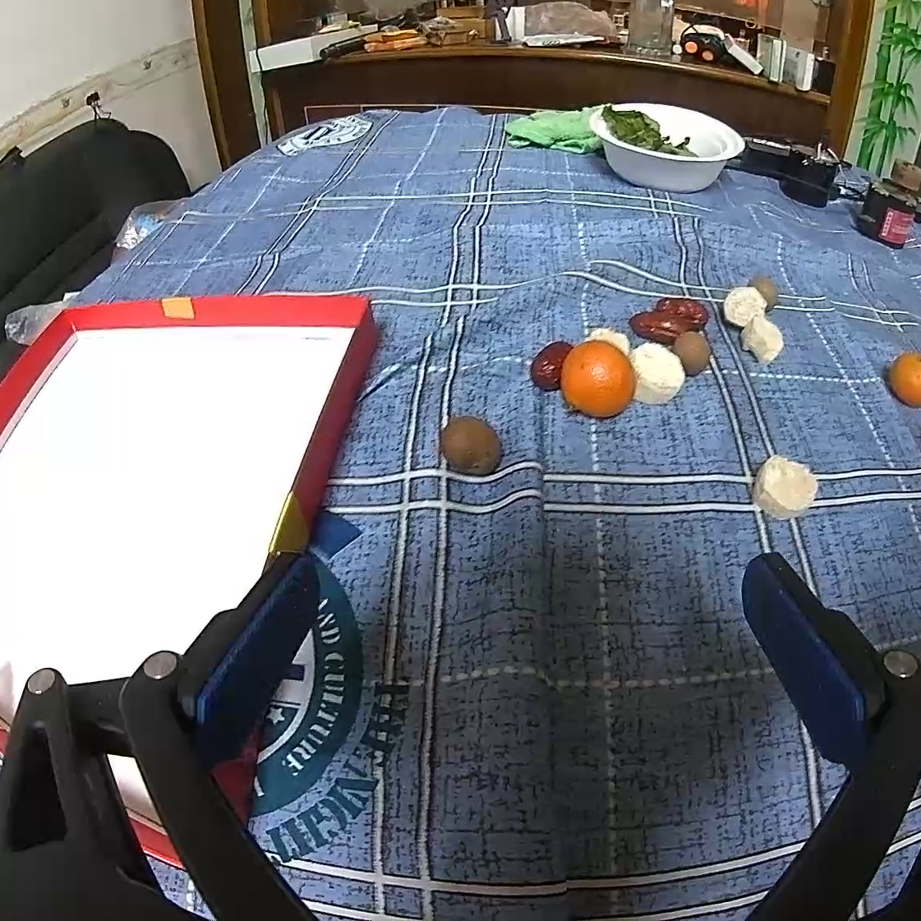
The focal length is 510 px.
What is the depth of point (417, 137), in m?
0.530
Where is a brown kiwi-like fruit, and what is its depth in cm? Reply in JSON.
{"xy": [470, 445], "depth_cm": 19.7}
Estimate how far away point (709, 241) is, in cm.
33.7
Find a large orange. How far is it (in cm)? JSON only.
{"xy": [597, 379], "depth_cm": 21.5}
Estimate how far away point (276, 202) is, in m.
0.414
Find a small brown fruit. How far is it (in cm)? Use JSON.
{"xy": [693, 352], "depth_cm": 24.4}
